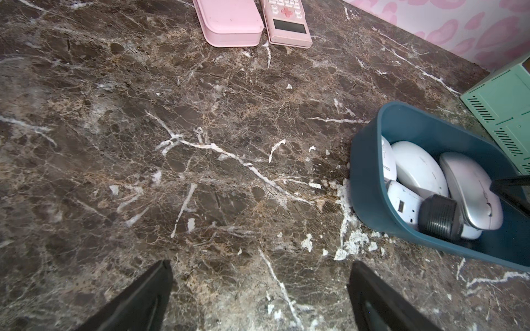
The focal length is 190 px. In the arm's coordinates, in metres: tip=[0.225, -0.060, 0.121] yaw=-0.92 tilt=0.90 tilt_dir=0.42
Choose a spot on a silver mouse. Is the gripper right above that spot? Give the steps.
Silver mouse: pixel (468, 179)
Going straight down, the gripper lands at: (230, 258)
Error right in the picture ≈ 0.325 m
Error up in the picture ≈ 0.092 m
Picture right, in the arm's axes = (cos(yaw), sin(yaw)) = (cos(-0.92), sin(-0.92)) = (0.606, -0.796)
Picture up, in the arm's axes = (-sin(yaw), cos(yaw)) = (0.796, 0.606)
Move = error right × picture right + error up × picture up = 0.325 × (0.606, -0.796) + 0.092 × (0.796, 0.606) = (0.270, -0.203) m
New position = tip + move = (0.225, -0.060) + (0.270, -0.203) = (0.495, -0.263) m
Length of the move = √(0.270² + (-0.203)²) = 0.338 m
Lined up (within 0.02 m)? 0.338 ≥ 0.02, so no
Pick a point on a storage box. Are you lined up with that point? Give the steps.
Storage box: pixel (402, 122)
Going straight down, the gripper lands at: (230, 258)
Error right in the picture ≈ 0.235 m
Error up in the picture ≈ 0.169 m
Picture right, in the arm's axes = (cos(yaw), sin(yaw)) = (cos(-0.92), sin(-0.92)) = (0.606, -0.796)
Picture up, in the arm's axes = (-sin(yaw), cos(yaw)) = (0.796, 0.606)
Move = error right × picture right + error up × picture up = 0.235 × (0.606, -0.796) + 0.169 × (0.796, 0.606) = (0.277, -0.085) m
New position = tip + move = (0.225, -0.060) + (0.277, -0.085) = (0.502, -0.145) m
Length of the move = √(0.277² + (-0.085)²) = 0.290 m
Lined up (within 0.02 m)? 0.290 ≥ 0.02, so no
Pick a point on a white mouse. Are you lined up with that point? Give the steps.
White mouse: pixel (420, 175)
Going straight down, the gripper lands at: (230, 258)
Error right in the picture ≈ 0.255 m
Error up in the picture ≈ 0.097 m
Picture right, in the arm's axes = (cos(yaw), sin(yaw)) = (cos(-0.92), sin(-0.92)) = (0.606, -0.796)
Picture up, in the arm's axes = (-sin(yaw), cos(yaw)) = (0.796, 0.606)
Move = error right × picture right + error up × picture up = 0.255 × (0.606, -0.796) + 0.097 × (0.796, 0.606) = (0.232, -0.144) m
New position = tip + move = (0.225, -0.060) + (0.232, -0.144) = (0.457, -0.204) m
Length of the move = √(0.232² + (-0.144)²) = 0.273 m
Lined up (within 0.02 m)? 0.273 ≥ 0.02, so no
